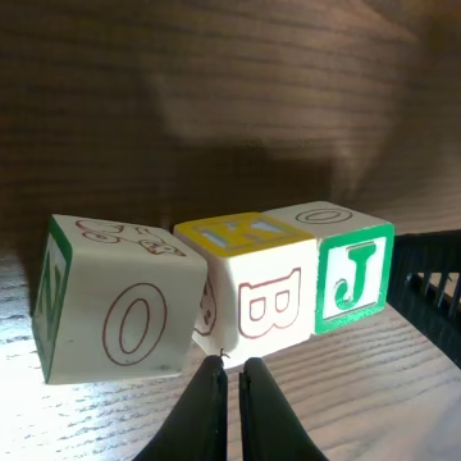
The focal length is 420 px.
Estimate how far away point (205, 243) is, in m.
0.103
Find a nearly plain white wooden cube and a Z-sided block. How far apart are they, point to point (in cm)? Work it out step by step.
Nearly plain white wooden cube: pixel (254, 320), depth ~ 10.2 cm
Z-sided block: pixel (123, 275), depth ~ 8.3 cm
Offset in the image plane ~ 3.0 cm
Depth offset = 10.2 - 8.3 = 1.9 cm
Distance = sqrt(offset in the image plane**2 + depth offset**2) = sqrt(3.0**2 + 1.9**2) = 3.6 cm
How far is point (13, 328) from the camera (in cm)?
10.5
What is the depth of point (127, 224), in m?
0.108
